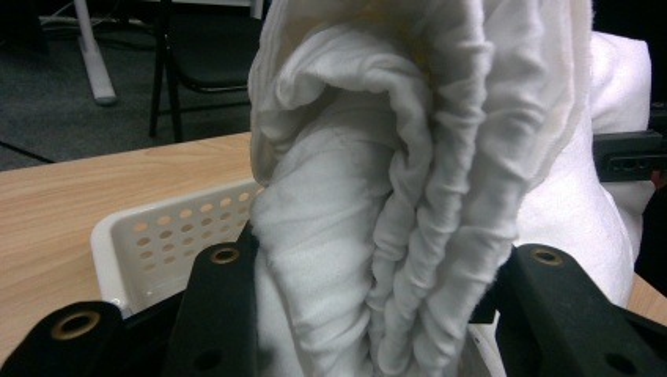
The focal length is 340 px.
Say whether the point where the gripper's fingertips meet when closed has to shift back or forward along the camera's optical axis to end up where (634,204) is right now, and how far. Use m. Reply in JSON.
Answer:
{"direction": "forward", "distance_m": 0.057}

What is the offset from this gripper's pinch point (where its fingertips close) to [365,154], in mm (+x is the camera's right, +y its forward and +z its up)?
(-3, -39, 15)

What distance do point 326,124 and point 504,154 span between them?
0.122 feet

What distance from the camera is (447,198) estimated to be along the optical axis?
0.063 m

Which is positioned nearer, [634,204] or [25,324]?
[634,204]

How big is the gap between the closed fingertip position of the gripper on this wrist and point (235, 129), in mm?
1289

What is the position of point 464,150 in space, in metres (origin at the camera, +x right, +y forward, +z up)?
(0.023, 0.060, 0.007)

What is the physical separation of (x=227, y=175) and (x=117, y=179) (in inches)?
4.14

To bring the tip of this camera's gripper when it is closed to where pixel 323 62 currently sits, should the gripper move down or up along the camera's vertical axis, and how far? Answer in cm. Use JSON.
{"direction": "up", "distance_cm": 3.3}

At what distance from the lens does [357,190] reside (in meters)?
0.075

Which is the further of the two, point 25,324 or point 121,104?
point 121,104

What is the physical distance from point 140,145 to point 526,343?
135.5 cm

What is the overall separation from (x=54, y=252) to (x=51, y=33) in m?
1.744

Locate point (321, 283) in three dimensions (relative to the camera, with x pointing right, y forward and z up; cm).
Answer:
(-0.3, 7.3, -2.0)

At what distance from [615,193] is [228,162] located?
345mm

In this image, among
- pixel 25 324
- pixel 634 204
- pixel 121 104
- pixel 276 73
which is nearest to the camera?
pixel 276 73

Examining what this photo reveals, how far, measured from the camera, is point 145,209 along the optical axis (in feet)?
0.735

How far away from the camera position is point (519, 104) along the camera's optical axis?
0.056 metres

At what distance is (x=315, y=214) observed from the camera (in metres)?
0.075

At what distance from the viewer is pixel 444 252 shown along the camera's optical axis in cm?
6.7

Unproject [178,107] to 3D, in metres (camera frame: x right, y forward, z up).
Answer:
(-0.406, 0.891, 0.213)

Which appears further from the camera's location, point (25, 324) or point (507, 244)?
point (25, 324)

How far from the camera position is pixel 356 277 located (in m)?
0.075

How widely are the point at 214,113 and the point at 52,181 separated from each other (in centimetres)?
108.4

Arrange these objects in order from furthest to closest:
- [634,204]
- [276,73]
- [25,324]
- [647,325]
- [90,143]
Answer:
1. [90,143]
2. [25,324]
3. [634,204]
4. [276,73]
5. [647,325]

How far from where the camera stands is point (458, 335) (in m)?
0.069

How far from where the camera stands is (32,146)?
1085 millimetres
